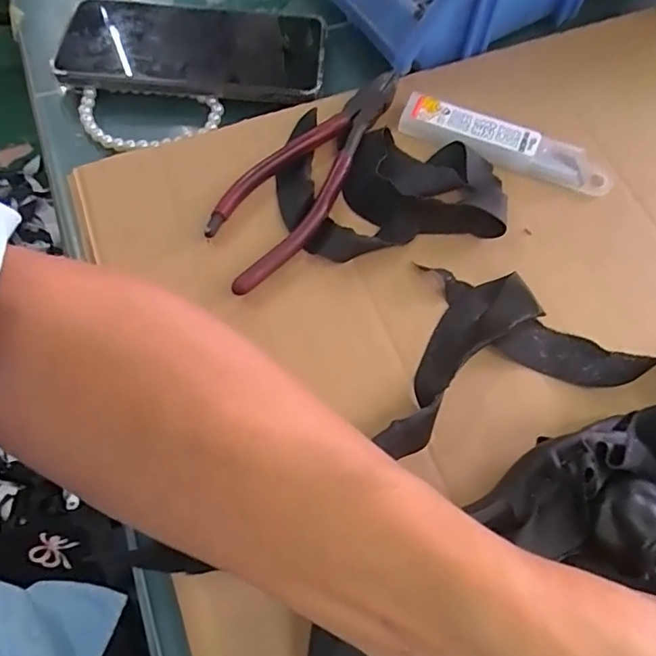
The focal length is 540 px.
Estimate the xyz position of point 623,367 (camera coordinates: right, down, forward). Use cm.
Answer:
(14.8, 2.0, 27.0)

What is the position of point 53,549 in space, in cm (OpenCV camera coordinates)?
(-19.4, 15.6, 38.1)

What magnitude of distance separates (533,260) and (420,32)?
0.501 feet

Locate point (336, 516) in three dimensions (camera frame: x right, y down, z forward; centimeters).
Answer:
(0.2, 5.1, 14.7)

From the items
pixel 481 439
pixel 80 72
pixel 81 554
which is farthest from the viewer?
pixel 81 554

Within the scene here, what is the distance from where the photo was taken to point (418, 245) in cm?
29.5

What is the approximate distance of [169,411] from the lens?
0.15m

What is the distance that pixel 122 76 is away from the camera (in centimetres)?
33.2

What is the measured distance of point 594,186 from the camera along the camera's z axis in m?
0.31

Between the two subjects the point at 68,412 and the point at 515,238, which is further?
the point at 515,238

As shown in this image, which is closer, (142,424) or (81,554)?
(142,424)

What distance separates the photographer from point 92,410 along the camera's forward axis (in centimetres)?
15.5

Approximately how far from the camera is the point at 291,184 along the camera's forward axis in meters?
0.30

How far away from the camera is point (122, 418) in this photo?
0.15 meters

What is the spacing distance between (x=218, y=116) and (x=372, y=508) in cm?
27.8

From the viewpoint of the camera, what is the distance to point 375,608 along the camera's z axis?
0.479 ft

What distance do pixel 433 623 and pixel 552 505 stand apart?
9.2 cm

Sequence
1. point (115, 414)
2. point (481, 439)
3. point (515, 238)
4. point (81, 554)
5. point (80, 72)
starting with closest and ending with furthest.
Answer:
point (115, 414)
point (481, 439)
point (515, 238)
point (80, 72)
point (81, 554)

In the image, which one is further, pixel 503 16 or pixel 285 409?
pixel 503 16

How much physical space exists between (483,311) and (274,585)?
17.2 cm

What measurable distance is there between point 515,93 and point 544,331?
7.83 inches

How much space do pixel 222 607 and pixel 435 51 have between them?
1.091ft

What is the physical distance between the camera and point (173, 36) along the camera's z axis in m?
0.35
